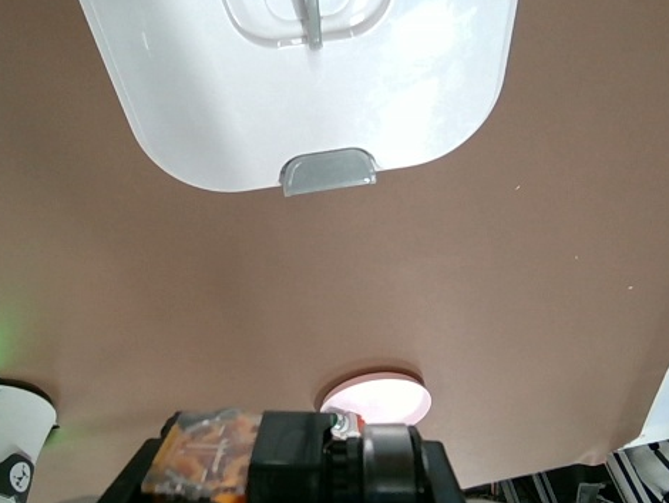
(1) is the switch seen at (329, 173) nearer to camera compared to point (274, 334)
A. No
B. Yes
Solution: B.
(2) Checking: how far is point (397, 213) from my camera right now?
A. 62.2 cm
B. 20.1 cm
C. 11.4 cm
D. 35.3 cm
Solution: A.
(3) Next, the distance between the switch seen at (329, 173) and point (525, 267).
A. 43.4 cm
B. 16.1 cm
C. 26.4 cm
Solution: A.
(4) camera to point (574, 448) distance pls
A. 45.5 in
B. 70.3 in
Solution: A.
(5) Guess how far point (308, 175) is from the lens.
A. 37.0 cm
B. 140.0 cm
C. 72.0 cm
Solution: A.
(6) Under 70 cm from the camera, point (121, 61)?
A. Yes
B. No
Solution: A.
